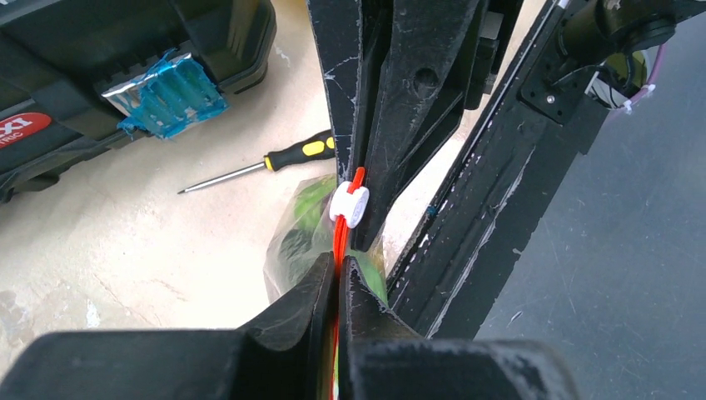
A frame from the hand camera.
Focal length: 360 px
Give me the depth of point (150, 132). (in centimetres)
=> It's 29.6 cm away.
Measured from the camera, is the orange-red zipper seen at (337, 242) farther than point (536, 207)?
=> No.
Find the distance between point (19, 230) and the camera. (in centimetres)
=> Maybe 36.0 cm.
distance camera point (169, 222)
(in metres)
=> 0.378 m, roughly.
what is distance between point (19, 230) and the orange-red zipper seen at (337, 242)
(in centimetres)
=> Best guess: 40.5 cm.
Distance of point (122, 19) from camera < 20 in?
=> Yes.
